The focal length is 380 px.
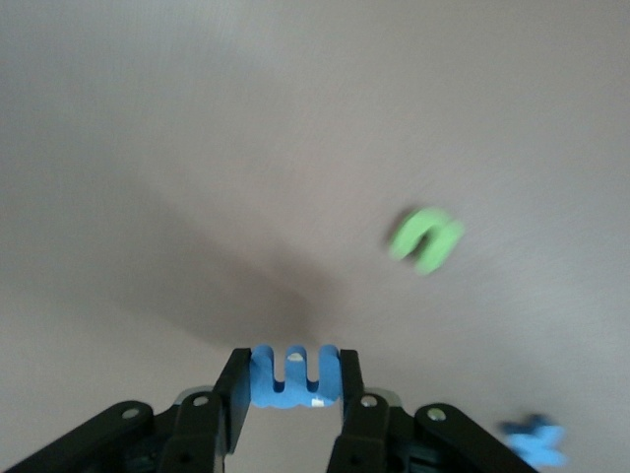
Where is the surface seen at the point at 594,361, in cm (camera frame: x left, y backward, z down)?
(-13.8, -18.9, 6.0)

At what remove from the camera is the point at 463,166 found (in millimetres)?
169

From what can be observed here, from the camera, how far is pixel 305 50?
15.7 cm

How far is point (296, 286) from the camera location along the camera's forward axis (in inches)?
7.02

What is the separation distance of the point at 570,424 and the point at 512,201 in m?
0.123

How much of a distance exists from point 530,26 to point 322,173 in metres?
0.105

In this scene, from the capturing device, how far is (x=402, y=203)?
17.2 centimetres

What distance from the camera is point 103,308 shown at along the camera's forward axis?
179mm

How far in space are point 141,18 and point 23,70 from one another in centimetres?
5.4

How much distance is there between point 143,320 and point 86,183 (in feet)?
0.221

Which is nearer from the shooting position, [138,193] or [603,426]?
[138,193]

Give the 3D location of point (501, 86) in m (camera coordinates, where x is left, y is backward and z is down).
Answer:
(-0.078, -0.162, -0.066)

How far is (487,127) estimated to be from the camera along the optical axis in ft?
0.542

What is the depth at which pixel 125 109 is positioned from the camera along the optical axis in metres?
0.161

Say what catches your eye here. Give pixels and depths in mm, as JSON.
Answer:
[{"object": "blue letter", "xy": [296, 376], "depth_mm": 144}]

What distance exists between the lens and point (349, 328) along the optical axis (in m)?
0.183

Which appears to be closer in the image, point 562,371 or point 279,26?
point 279,26

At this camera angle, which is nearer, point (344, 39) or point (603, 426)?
point (344, 39)
